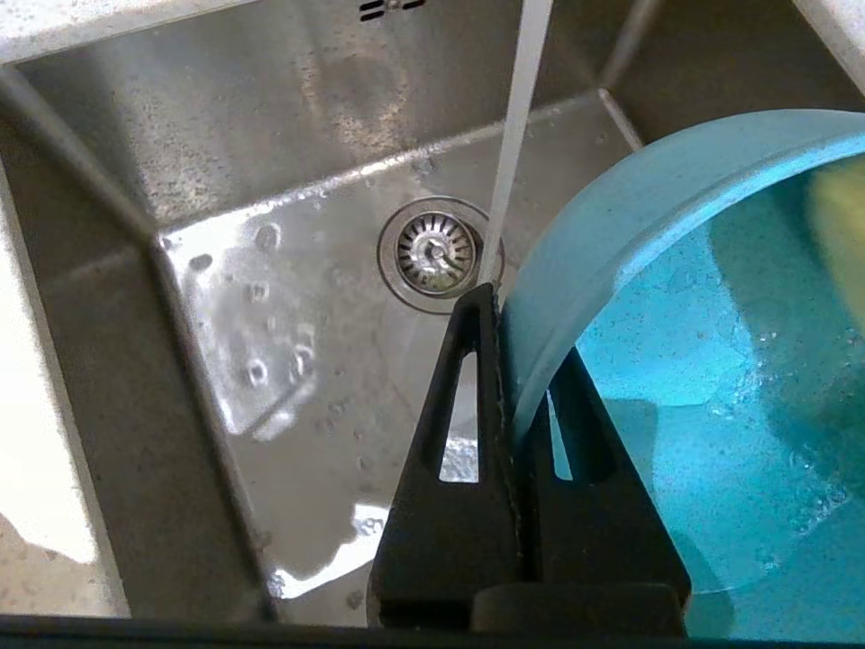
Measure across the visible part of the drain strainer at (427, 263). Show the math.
Actual span ≈ 11.1 cm
Endpoints: (420, 309), (439, 197)
Span in pixels = √((439 - 420)² + (309 - 197)²) = 114 px
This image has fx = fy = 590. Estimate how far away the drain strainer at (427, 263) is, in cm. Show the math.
Distance = focal length × actual span / span in pixels = 590 × 11.1 / 114 = 57.4 cm
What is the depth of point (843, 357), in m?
0.155
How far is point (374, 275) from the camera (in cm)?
53.3
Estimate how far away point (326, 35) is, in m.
0.394
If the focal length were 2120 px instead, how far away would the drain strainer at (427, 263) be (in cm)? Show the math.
Distance = focal length × actual span / span in pixels = 2120 × 11.1 / 114 = 206.4 cm
